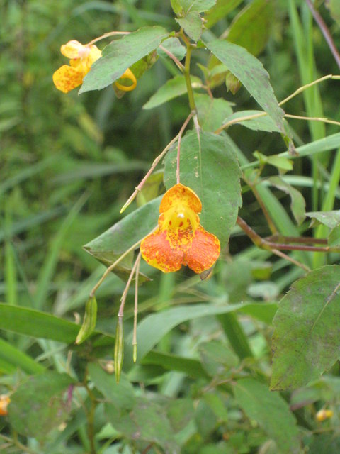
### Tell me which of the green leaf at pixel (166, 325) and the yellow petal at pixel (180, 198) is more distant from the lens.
green leaf

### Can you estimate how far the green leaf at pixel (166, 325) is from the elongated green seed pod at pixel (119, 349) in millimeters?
80

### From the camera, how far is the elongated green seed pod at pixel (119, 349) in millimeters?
244

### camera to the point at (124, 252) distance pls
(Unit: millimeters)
262

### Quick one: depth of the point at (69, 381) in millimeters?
282

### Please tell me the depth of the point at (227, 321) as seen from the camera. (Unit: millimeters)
350

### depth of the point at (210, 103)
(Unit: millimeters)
277

